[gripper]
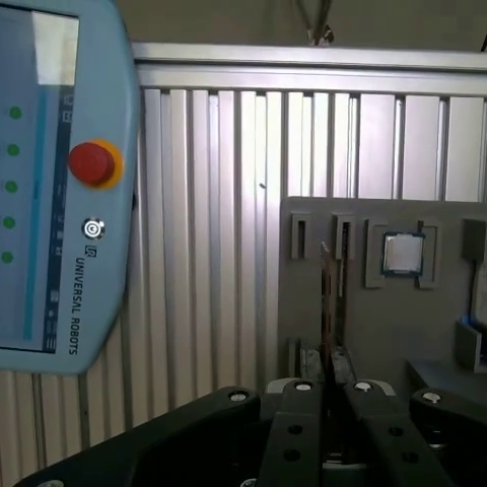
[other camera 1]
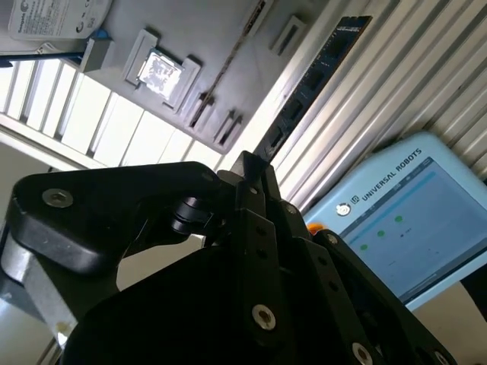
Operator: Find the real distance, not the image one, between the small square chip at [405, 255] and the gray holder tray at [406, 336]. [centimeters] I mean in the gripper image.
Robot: approximately 7.6 cm
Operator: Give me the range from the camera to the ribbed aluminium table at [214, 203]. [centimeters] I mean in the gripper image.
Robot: approximately 34.5 cm
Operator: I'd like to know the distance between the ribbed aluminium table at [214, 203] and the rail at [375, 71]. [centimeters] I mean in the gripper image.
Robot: approximately 17.8 cm
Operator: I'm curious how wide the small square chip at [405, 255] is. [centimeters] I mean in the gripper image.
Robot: approximately 3.4 cm
